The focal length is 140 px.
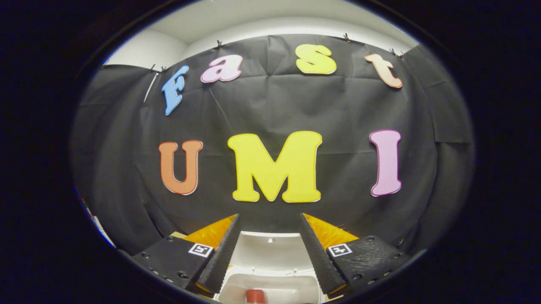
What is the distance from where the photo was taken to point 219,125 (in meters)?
0.527

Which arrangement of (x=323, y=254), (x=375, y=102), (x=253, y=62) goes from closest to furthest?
(x=323, y=254), (x=375, y=102), (x=253, y=62)

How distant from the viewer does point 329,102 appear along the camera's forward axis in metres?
0.470

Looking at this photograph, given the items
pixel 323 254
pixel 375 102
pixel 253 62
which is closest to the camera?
pixel 323 254

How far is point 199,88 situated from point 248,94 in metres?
0.297

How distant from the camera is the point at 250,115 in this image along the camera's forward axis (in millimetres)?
510

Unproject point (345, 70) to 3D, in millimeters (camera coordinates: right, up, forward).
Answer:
(339, 454, 439)

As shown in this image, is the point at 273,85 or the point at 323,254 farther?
the point at 273,85

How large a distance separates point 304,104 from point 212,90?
43.3cm

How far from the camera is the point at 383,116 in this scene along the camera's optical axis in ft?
1.342

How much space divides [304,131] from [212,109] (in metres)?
0.417

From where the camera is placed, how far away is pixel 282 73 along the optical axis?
1.619ft

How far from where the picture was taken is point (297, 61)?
0.475m

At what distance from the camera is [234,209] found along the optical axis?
518 mm

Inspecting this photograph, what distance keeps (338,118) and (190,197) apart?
76.0 centimetres

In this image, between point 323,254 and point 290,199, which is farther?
point 290,199

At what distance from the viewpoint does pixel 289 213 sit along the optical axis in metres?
0.497

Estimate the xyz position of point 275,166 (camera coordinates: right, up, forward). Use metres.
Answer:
(0.009, -0.040, 0.499)

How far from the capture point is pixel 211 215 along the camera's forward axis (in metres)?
0.527

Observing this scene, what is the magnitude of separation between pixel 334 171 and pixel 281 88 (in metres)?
0.431

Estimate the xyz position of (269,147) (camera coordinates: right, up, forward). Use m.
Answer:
(-0.012, 0.038, 0.501)

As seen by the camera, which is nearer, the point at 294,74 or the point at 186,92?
the point at 294,74

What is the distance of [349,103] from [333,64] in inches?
9.67
